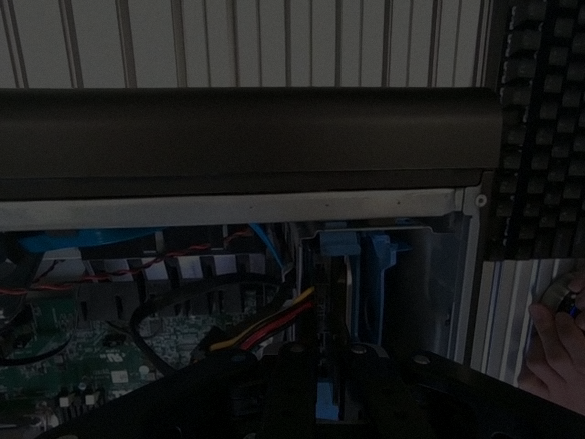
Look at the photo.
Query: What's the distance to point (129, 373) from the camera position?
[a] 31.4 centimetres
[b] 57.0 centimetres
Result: a
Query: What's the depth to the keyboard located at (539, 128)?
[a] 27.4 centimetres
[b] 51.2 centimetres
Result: a
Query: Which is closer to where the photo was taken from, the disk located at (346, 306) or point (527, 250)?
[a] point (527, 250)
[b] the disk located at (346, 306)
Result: b
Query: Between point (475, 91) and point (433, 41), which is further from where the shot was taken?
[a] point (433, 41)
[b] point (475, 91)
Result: a
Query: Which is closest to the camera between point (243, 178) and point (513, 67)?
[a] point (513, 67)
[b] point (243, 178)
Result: b
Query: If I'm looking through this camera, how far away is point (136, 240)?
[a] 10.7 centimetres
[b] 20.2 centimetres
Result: b
